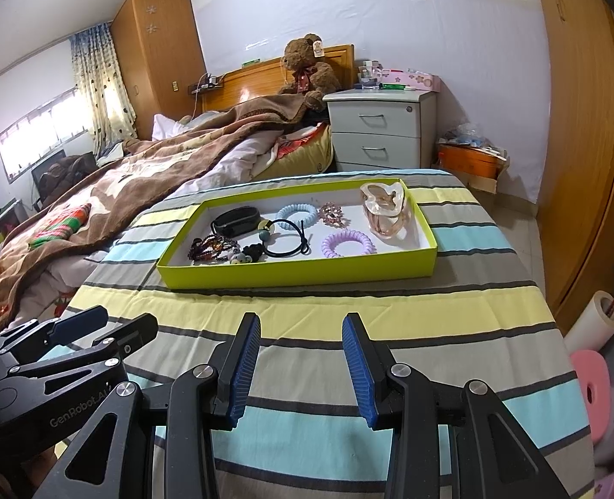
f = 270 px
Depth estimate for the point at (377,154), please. Roughly 1013 millimetres from the viewpoint.
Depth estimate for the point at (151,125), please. Roughly 1919 millimetres from the viewpoint.
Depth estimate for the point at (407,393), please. Roughly 66 millimetres from the viewpoint.
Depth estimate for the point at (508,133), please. Roughly 940 millimetres from the viewpoint.
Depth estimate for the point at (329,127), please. Roughly 1120 millimetres from the viewpoint.
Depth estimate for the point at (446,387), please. Roughly 72 millimetres from the viewpoint.
